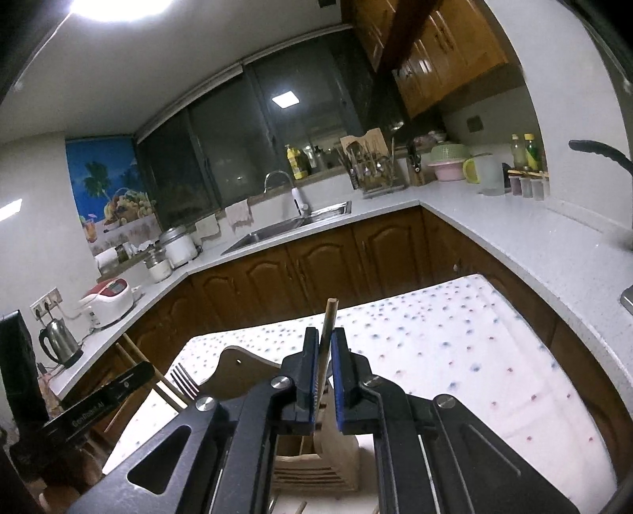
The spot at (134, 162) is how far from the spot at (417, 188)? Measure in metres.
~2.5 meters
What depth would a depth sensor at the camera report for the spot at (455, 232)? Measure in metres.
~0.7 meters
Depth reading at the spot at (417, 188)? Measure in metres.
~1.3 meters
